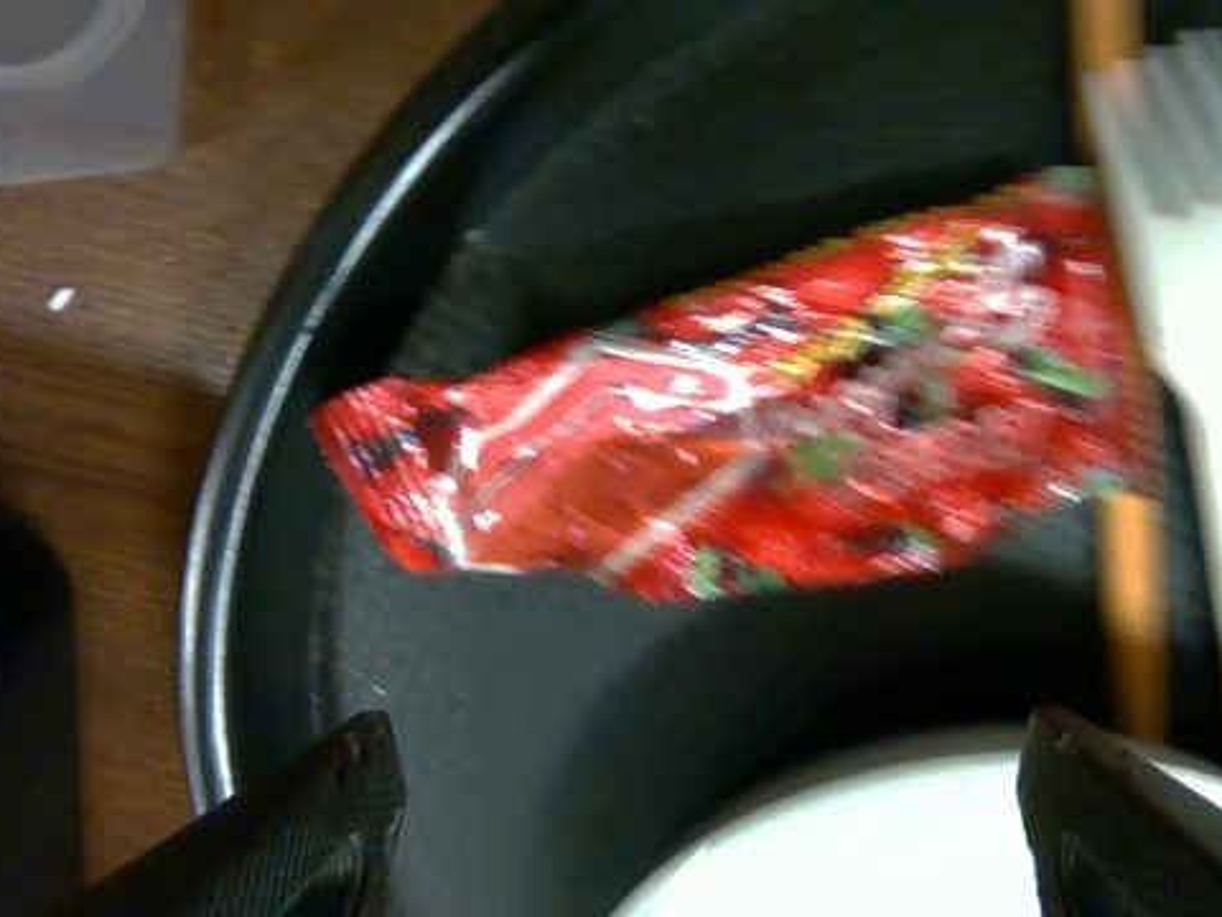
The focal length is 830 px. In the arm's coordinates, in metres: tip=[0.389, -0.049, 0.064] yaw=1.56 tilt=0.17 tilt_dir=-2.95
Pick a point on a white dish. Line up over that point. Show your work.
White dish: at (887, 836)
Going straight down, the gripper lands at: (723, 568)
Gap right in the image: about 0.033 m
Gap up in the image: about -0.057 m
Image right, in the arm's axes = (cos(yaw), sin(yaw)) = (cos(1.56), sin(1.56)) = (0.011, 1.000)
Image up, in the arm's axes = (-sin(yaw), cos(yaw)) = (-1.000, 0.011)
Move = gap right * image right + gap up * image up = 0.033 * (0.011, 1.000) + (-0.057) * (-1.000, 0.011) = (0.057, 0.032) m
New position = tip + move = (0.389, -0.049) + (0.057, 0.032) = (0.446, -0.017) m
Distance to move = sqrt(0.057^2 + 0.032^2) = 0.065 m
Already lined up (within 0.02 m)? 0.065 >= 0.02, so no
